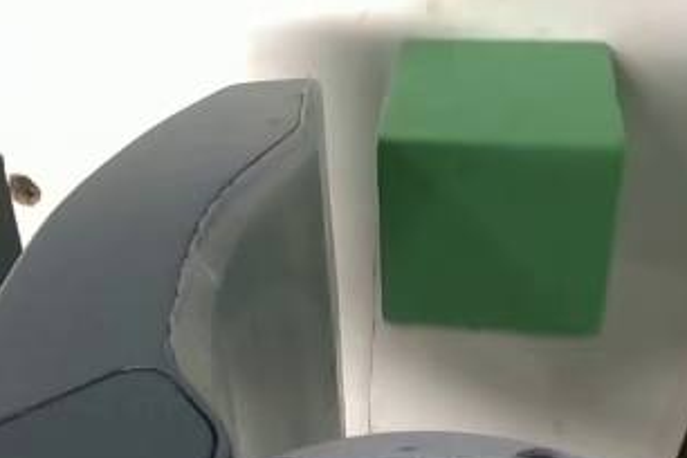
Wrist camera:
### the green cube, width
roughly 4 cm

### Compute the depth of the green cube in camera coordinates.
roughly 14 cm

